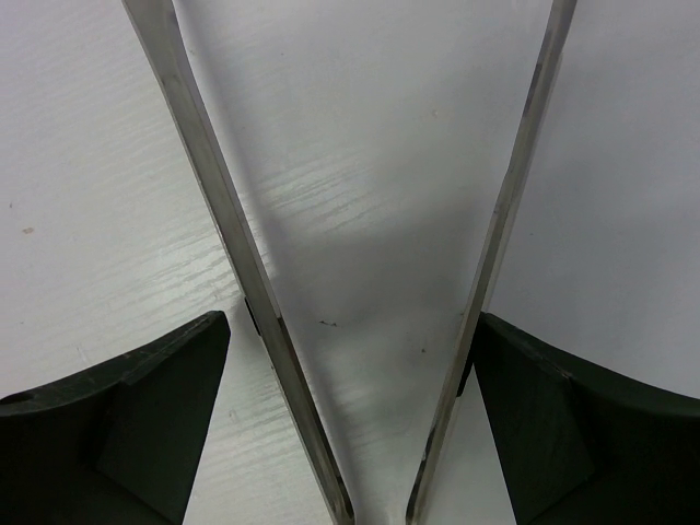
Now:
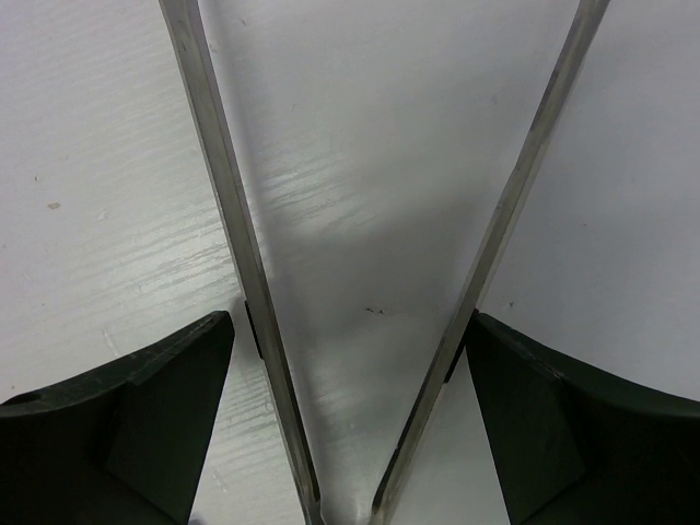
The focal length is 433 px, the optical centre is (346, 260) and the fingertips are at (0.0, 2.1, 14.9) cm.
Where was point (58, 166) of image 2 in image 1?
[32, 193]
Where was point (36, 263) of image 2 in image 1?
[13, 284]
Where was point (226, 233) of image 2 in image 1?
[220, 236]
